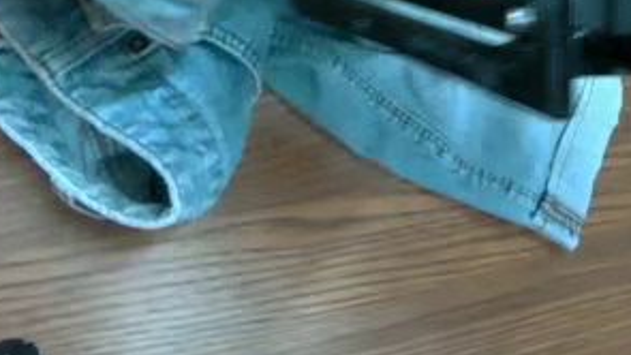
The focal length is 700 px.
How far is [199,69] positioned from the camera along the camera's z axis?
330 mm

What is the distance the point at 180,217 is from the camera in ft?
0.960

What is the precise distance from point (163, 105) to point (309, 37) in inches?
4.20

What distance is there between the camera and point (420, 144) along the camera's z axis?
396mm

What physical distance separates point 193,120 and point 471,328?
7.74 inches

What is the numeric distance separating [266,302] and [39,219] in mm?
116

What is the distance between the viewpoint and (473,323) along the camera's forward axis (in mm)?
393

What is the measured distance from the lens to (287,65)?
0.388 meters

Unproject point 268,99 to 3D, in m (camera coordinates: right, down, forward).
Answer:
(-0.025, -0.044, 0.387)

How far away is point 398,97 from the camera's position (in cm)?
39.6

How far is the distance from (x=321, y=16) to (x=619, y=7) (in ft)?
0.248

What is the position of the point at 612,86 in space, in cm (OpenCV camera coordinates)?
(19.8, -6.0, 44.3)

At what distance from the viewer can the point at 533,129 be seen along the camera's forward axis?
0.416m

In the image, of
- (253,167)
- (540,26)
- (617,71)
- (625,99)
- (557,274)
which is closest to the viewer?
(540,26)

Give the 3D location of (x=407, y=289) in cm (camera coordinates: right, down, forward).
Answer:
(5.2, 6.2, 38.6)

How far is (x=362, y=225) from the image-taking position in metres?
0.387

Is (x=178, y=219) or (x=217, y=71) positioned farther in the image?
(x=217, y=71)

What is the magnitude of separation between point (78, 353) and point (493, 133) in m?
0.249

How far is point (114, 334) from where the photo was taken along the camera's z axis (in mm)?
341

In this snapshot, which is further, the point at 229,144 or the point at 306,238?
the point at 306,238

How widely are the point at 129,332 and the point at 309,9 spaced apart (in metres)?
0.214

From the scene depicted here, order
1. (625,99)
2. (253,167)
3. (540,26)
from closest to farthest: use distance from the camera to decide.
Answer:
(540,26)
(253,167)
(625,99)

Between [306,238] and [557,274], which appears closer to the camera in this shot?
[306,238]
